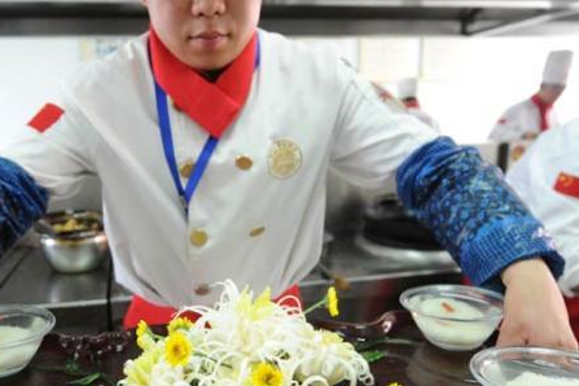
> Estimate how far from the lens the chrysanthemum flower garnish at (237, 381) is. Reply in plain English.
The camera is 562 mm from the chrysanthemum flower garnish at (237, 381).
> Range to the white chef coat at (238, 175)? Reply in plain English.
The depth is 861 mm.
